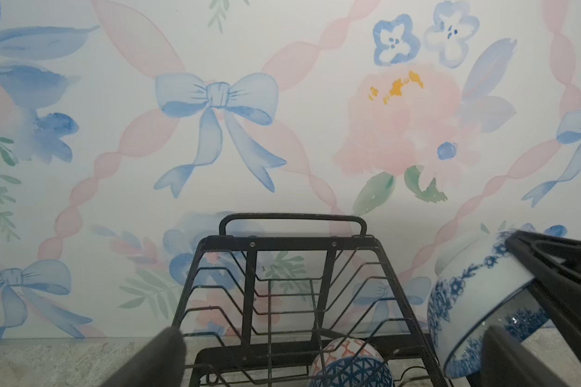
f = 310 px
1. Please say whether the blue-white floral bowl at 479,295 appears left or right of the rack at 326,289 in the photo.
right
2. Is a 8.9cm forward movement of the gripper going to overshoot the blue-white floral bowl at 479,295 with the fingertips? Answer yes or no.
yes
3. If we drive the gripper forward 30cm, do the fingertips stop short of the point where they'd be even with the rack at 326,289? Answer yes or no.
no
